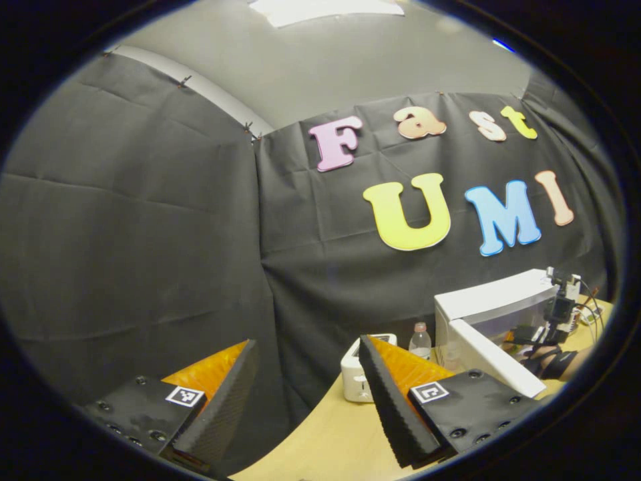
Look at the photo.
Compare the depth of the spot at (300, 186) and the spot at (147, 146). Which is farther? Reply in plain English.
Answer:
That's the spot at (300, 186).
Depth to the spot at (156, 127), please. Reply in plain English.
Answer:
The spot at (156, 127) sits about 523 millimetres away.
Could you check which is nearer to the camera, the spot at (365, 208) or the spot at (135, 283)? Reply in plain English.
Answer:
The spot at (135, 283) is closer to the camera.
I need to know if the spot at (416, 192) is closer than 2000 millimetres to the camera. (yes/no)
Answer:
yes
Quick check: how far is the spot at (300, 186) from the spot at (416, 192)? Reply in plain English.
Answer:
Just about 535 millimetres.
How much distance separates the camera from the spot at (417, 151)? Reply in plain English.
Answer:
It's 849 millimetres away.
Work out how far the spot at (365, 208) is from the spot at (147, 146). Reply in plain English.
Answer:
Around 899 millimetres, point to point.
